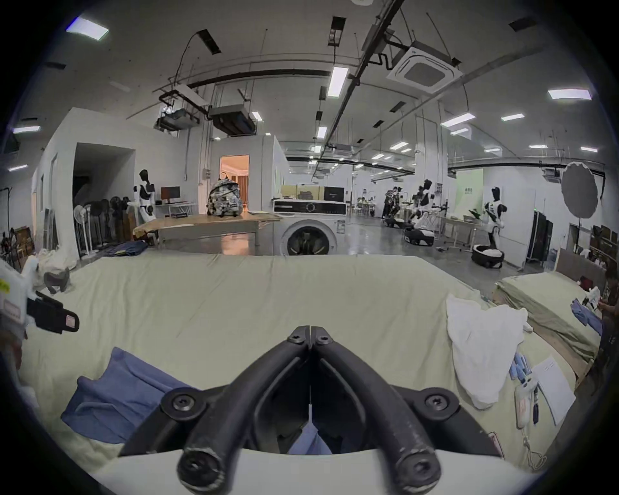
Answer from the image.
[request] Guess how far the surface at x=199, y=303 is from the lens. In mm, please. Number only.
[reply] 470
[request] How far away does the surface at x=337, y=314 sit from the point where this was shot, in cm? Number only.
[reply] 47.6
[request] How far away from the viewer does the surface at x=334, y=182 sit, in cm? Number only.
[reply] 756.1
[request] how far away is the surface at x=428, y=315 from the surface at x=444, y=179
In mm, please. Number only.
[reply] 7039
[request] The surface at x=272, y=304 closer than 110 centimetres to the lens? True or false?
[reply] true
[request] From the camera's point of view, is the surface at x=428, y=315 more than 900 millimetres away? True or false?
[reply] false
